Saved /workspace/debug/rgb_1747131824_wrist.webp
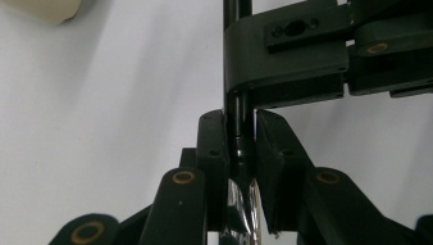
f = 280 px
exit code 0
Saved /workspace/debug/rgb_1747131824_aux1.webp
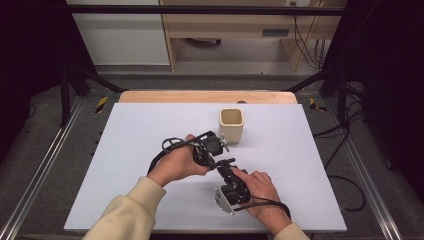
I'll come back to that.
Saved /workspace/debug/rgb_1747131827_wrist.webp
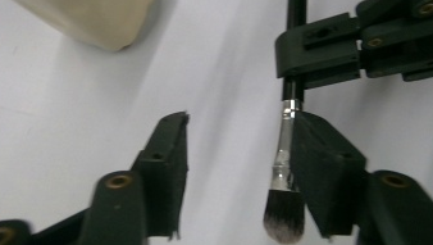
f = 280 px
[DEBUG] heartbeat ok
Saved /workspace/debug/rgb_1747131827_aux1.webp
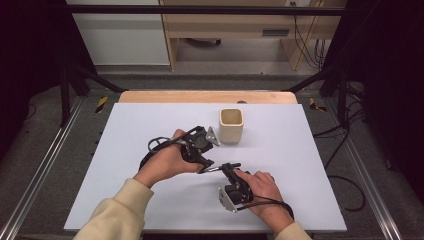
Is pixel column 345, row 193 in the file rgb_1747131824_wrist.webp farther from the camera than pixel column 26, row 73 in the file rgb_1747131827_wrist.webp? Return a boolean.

false

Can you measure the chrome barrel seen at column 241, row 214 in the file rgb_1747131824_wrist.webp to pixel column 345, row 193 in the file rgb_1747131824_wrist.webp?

3.2 cm

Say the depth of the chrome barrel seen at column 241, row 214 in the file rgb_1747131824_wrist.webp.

8.6 cm

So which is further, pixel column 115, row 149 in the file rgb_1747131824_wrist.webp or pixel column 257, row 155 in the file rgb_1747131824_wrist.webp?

pixel column 115, row 149 in the file rgb_1747131824_wrist.webp

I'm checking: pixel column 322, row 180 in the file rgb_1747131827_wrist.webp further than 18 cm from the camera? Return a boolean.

false

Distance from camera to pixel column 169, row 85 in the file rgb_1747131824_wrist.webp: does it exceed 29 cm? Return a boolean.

false

